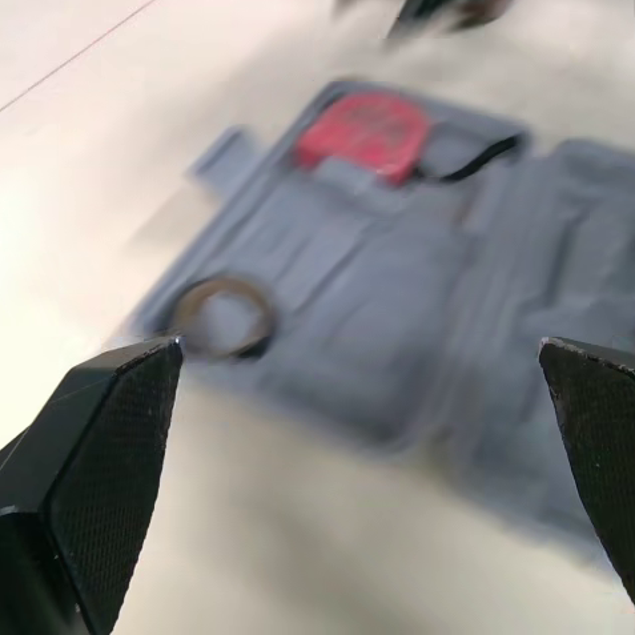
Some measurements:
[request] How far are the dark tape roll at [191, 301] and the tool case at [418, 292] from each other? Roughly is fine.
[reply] About 4 inches
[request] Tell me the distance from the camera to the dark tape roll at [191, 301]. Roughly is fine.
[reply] About 9 inches
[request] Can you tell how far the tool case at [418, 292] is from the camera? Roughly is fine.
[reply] About 9 inches
